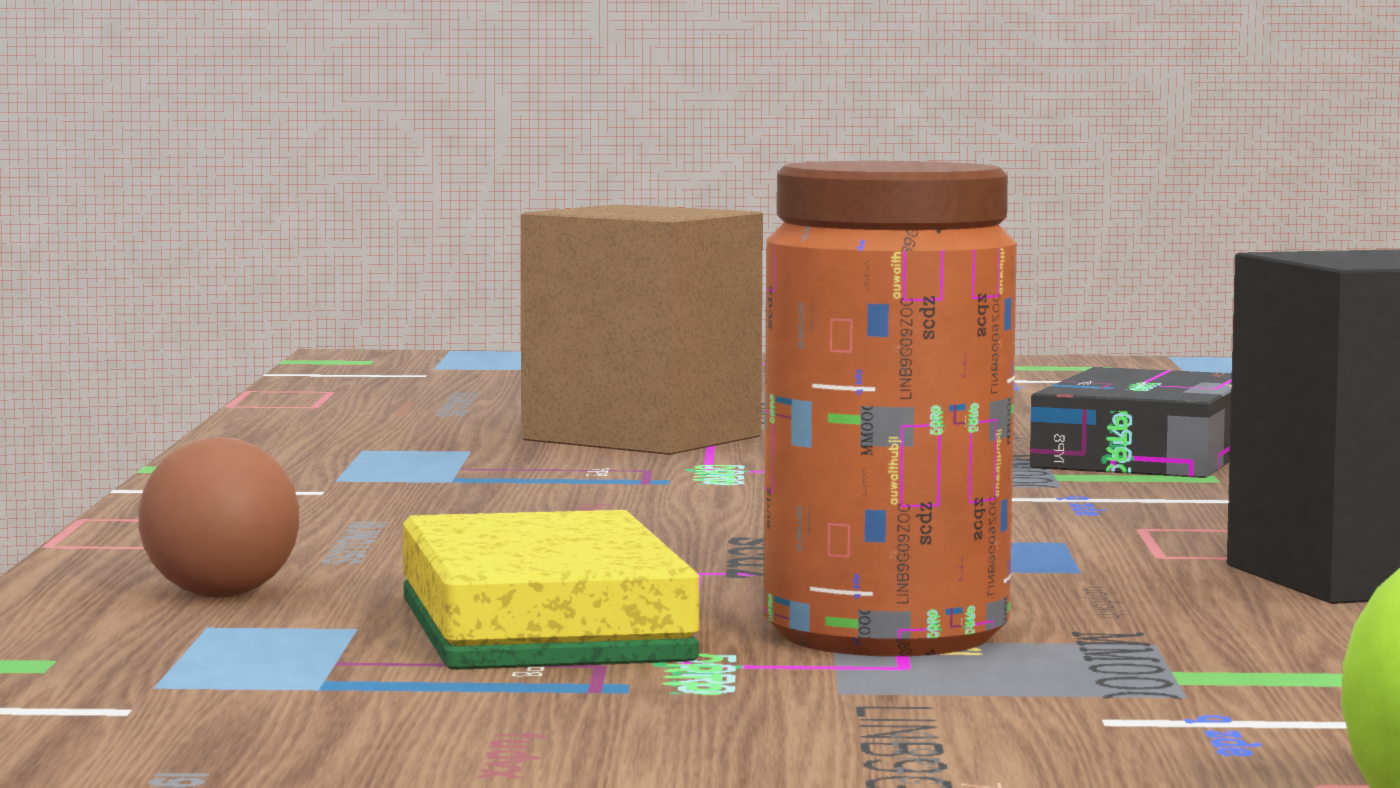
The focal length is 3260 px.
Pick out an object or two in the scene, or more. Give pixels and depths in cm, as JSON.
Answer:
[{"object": "box", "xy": [1133, 422], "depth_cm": 118.4}, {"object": "sponge", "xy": [548, 590], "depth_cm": 83.8}]

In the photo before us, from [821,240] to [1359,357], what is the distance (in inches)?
7.01

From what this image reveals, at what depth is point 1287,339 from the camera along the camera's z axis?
0.95 m

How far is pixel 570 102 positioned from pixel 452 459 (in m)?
3.10

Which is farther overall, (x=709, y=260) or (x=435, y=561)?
(x=709, y=260)

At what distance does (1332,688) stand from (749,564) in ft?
0.74

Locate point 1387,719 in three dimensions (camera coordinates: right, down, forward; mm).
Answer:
(135, 64, 641)

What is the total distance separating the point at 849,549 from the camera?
0.85 m

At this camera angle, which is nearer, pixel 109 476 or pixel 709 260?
pixel 709 260

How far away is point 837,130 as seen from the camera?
14.377ft

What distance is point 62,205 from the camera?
4120 millimetres

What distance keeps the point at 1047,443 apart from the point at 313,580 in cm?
33.8

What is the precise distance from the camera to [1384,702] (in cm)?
64.1

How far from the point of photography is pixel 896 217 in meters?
0.84

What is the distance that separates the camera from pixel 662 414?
122.7cm

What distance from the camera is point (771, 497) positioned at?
2.851 ft

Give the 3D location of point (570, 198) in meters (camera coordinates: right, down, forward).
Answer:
(-0.171, -0.257, 4.295)

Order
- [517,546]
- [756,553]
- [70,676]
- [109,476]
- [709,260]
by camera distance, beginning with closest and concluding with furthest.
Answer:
[70,676], [517,546], [756,553], [709,260], [109,476]
